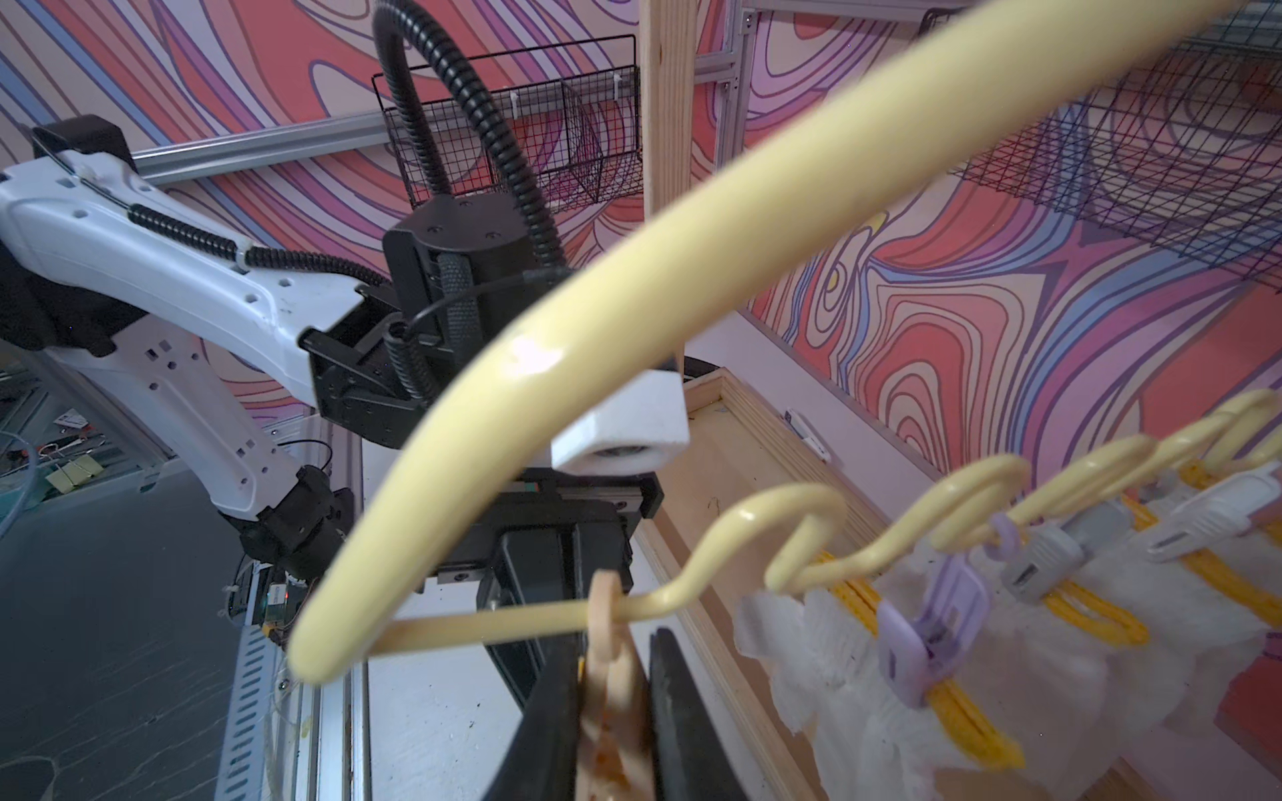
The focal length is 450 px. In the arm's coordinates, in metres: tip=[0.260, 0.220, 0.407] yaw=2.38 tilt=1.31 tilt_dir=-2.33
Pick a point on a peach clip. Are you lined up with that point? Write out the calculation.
Peach clip: pixel (605, 625)
Going straight down, the gripper lands at: (622, 655)
Gap right in the image ≈ -0.002 m
Gap up in the image ≈ -0.005 m, after correcting for the viewing angle (in raw pixels, the point is above the landing spot)
Image right, in the arm's axes = (cos(yaw), sin(yaw)) = (cos(2.38), sin(2.38)) = (-0.724, 0.690)
Image up, in the arm's axes = (-sin(yaw), cos(yaw)) = (-0.690, -0.724)
Move = gap right × image right + gap up × image up = -0.002 × (-0.724, 0.690) + (-0.005) × (-0.690, -0.724) = (0.005, 0.002) m
Target = tip + move = (0.260, 0.220) + (0.005, 0.002) = (0.265, 0.222) m
Length of the move = √(0.005² + 0.002²) = 0.005 m
Lined up (within 0.02 m)? 0.005 < 0.02, so yes
